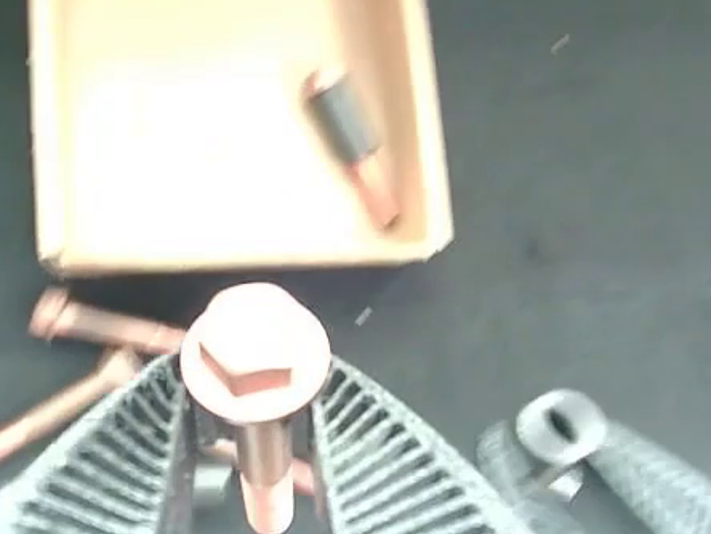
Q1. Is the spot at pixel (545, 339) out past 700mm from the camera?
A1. No.

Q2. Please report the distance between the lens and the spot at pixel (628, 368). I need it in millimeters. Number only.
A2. 344

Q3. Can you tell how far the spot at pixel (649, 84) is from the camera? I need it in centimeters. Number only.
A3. 36.9

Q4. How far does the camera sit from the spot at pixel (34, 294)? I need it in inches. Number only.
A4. 10.9

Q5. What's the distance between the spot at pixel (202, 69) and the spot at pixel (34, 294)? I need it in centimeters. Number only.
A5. 11.2

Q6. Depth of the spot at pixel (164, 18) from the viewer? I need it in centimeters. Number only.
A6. 29.1

